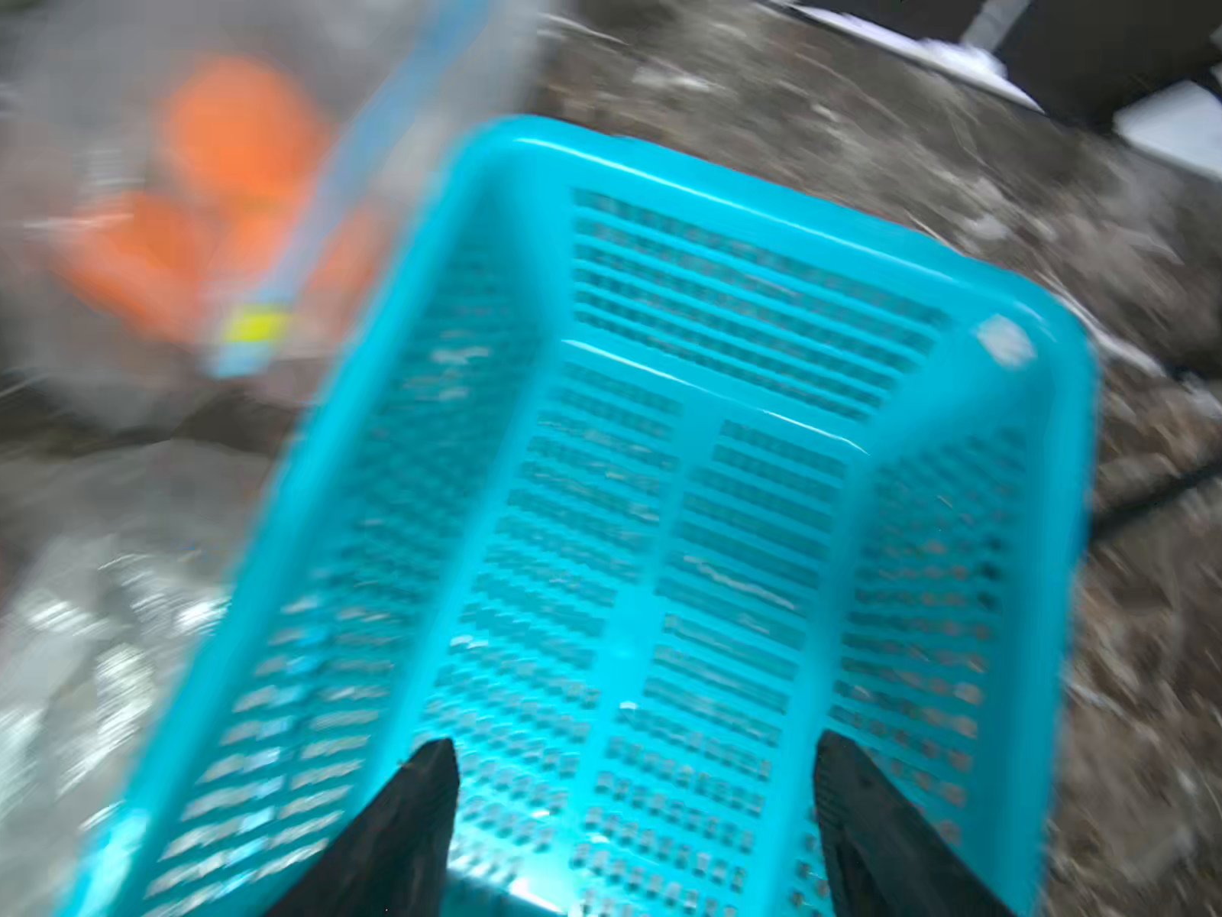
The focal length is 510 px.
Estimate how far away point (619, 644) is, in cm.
26.4
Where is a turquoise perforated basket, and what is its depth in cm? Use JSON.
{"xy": [696, 183], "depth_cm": 21.2}
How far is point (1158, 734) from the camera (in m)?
0.26
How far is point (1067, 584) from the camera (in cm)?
17.6
